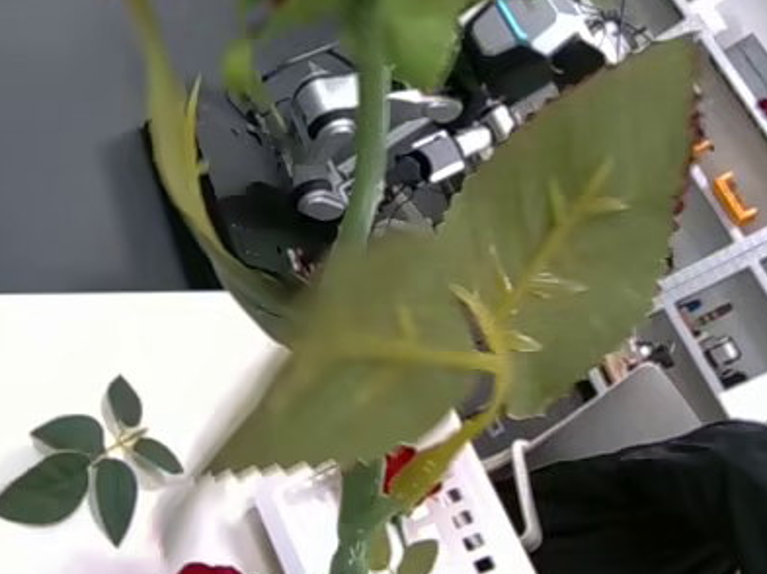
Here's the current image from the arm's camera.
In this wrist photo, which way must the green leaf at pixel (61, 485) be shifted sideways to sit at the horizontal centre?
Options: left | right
right
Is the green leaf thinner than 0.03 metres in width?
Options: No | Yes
No
